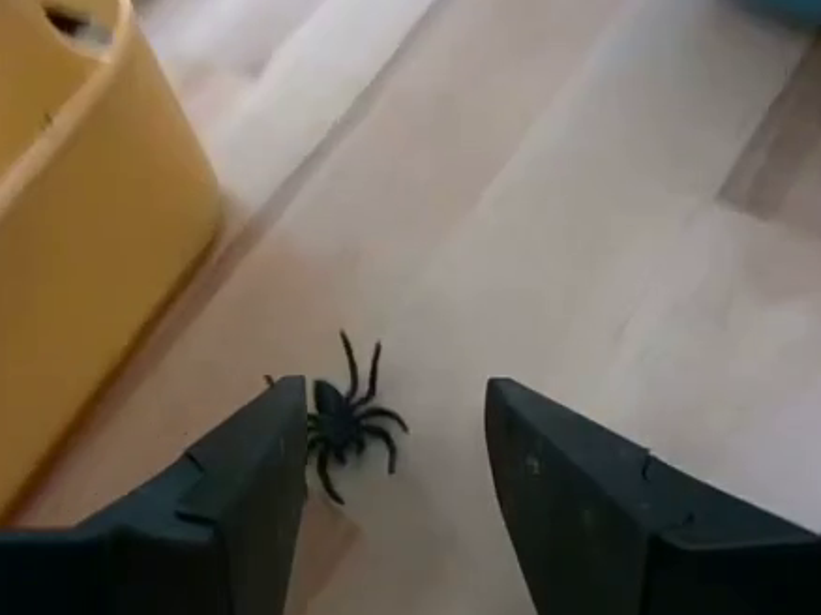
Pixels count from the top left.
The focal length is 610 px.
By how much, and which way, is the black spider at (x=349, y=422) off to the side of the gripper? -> 0.009 metres left
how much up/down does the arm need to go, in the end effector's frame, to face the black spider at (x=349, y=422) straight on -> 0.012 metres down
